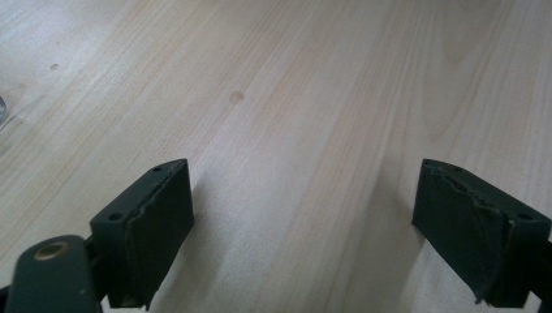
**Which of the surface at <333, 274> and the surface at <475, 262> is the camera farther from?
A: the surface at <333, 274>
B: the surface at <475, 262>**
A

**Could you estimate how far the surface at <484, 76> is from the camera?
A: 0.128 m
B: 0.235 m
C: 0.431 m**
A

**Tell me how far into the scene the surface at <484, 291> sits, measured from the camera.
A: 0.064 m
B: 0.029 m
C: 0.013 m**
A

